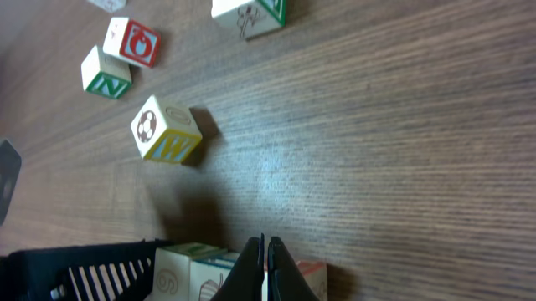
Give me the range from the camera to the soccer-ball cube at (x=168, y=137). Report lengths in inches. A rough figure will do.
7 inches
